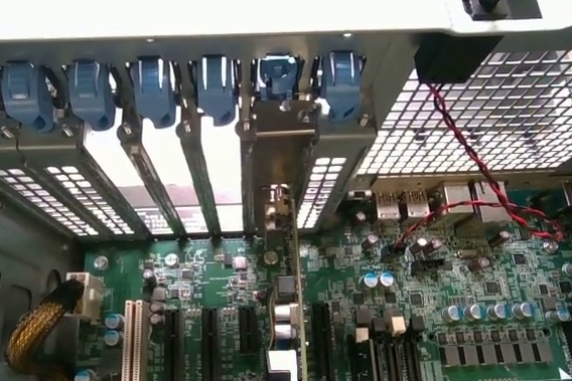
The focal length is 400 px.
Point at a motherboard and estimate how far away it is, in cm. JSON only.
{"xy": [455, 326], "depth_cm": 22.4}
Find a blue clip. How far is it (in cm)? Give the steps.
Position in the image: (147, 89)
Edge pixels: (148, 56), (159, 128)
Apparent size = √((159 − 148)² + (128 − 56)²) = 73 px
Real size ≈ 2.2 cm
Depth = focal length × real size / apparent size = 400 × 2.2 / 73 = 12.1 cm
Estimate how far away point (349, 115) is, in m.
0.13
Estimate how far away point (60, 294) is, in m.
0.17
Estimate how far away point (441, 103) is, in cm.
13.1
